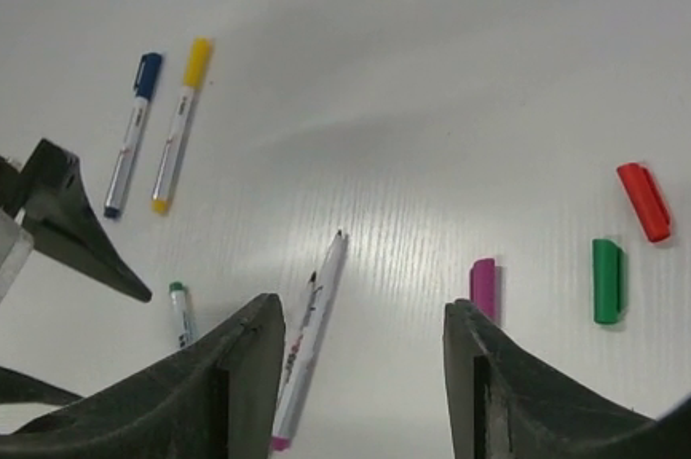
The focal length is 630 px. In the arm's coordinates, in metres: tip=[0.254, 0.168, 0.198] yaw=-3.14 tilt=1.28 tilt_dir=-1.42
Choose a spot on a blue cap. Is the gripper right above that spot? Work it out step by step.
Blue cap: pixel (146, 80)
Where the gripper would land: (546, 390)
Offset right in the image ≈ -0.292 m
Offset up in the image ≈ 0.252 m
Image right, in the arm's axes = (cos(yaw), sin(yaw)) = (cos(-3.14), sin(-3.14)) = (-1.000, -0.002)
Image up, in the arm's axes = (-sin(yaw), cos(yaw)) = (0.002, -1.000)
Move = offset right * image right + offset up * image up = -0.292 * (-1.000, -0.002) + 0.252 * (0.002, -1.000) = (0.293, -0.251) m
Target = tip + move = (0.254, 0.168) + (0.293, -0.251) = (0.547, -0.083) m
Distance to move = sqrt(0.293^2 + (-0.251)^2) = 0.386 m
Lined up (within 0.02 m)? 0.386 >= 0.02, so no
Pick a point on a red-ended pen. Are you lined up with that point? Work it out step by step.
Red-ended pen: pixel (653, 214)
Where the gripper would land: (546, 390)
Offset right in the image ≈ 0.060 m
Offset up in the image ≈ 0.081 m
Image right, in the arm's axes = (cos(yaw), sin(yaw)) = (cos(-3.14), sin(-3.14)) = (-1.000, -0.002)
Image up, in the arm's axes = (-sin(yaw), cos(yaw)) = (0.002, -1.000)
Move = offset right * image right + offset up * image up = 0.060 * (-1.000, -0.002) + 0.081 * (0.002, -1.000) = (-0.060, -0.081) m
Target = tip + move = (0.254, 0.168) + (-0.060, -0.081) = (0.194, 0.087) m
Distance to move = sqrt((-0.060)^2 + (-0.081)^2) = 0.101 m
Lined up (within 0.02 m)? 0.101 >= 0.02, so no
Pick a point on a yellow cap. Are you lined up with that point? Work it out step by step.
Yellow cap: pixel (203, 48)
Where the gripper would land: (546, 390)
Offset right in the image ≈ -0.239 m
Offset up in the image ≈ 0.267 m
Image right, in the arm's axes = (cos(yaw), sin(yaw)) = (cos(-3.14), sin(-3.14)) = (-1.000, -0.002)
Image up, in the arm's axes = (-sin(yaw), cos(yaw)) = (0.002, -1.000)
Move = offset right * image right + offset up * image up = -0.239 * (-1.000, -0.002) + 0.267 * (0.002, -1.000) = (0.240, -0.267) m
Target = tip + move = (0.254, 0.168) + (0.240, -0.267) = (0.494, -0.099) m
Distance to move = sqrt(0.240^2 + (-0.267)^2) = 0.359 m
Lined up (within 0.02 m)? 0.359 >= 0.02, so no
